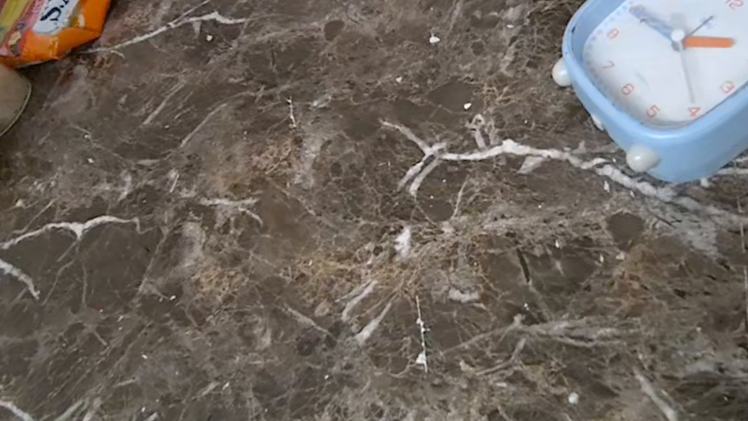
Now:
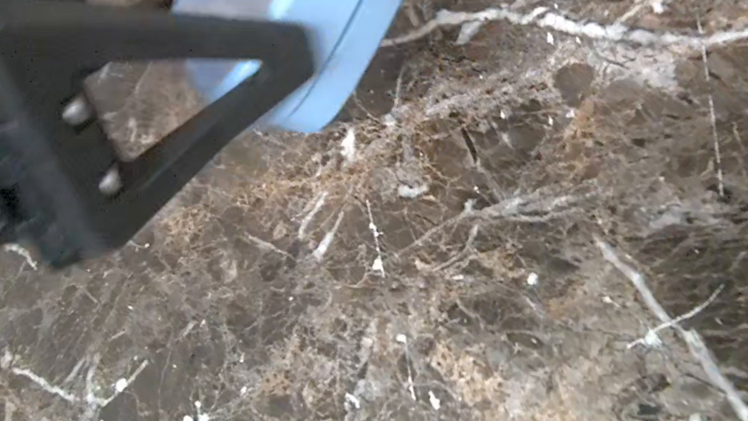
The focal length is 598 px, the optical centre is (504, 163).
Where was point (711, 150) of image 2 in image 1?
[743, 312]
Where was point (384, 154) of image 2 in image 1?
[438, 257]
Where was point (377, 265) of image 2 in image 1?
[420, 359]
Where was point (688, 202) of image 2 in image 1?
[720, 354]
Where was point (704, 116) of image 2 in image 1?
[739, 282]
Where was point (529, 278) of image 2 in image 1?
[570, 396]
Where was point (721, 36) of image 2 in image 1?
out of view
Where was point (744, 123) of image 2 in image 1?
out of view
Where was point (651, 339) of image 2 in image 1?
out of view
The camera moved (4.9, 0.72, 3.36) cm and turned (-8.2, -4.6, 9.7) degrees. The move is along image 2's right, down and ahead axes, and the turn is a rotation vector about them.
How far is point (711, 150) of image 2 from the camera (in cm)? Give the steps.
In image 1: (743, 312)
Lens distortion: small, but non-square pixels can throw off triangulation
Depth ≈ 19.3 cm
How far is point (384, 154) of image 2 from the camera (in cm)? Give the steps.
In image 1: (438, 257)
Lens distortion: small
Corrected for the turn = (438, 257) rotated by (8.2, 4.6, -9.7) degrees = (496, 176)
Disparity in x = 496 - 384 = 112 px
Pixels from centre = 496 - 504 = -8 px
Depth = (focal length × move right - pixels from centre × move ahead) / disparity = (598 × 4.9 - (-8) × 3.36) / 112 = (2930.2 - (-26.88)) / 112 = 2957.08 / 112 = 26.4 cm
